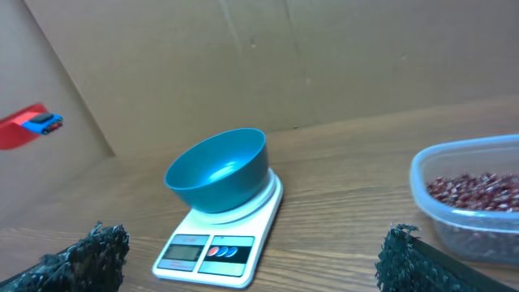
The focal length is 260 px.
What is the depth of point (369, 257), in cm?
28.5
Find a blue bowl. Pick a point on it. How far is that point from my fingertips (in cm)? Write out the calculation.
Where the fingertips would meet: pixel (256, 241), depth ≈ 9.5 cm
Blue bowl: pixel (219, 190), depth ≈ 34.6 cm
Ahead = object depth - fingertip depth = 34.6 - 9.5 = 25.1 cm
Right of the fingertips ≈ -5.0 cm
Down from the fingertips ≈ 2.5 cm
Straight-line distance = sqrt(ahead^2 + right^2 + down^2) = sqrt(25.1^2 + (-5.0)^2 + 2.5^2) = 25.7 cm
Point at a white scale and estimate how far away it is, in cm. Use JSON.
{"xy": [212, 251], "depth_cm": 34.9}
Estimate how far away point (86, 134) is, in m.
1.005
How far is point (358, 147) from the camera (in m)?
0.489
